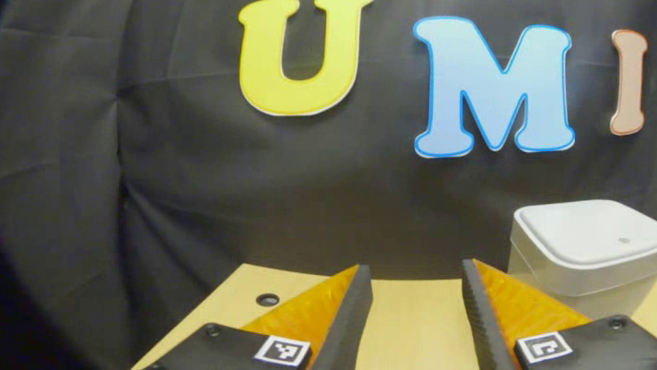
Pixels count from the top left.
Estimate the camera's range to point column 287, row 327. around 100 mm
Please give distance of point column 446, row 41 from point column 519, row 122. around 265 mm
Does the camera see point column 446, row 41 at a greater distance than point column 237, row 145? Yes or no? no
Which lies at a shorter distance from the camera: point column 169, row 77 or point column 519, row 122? point column 519, row 122
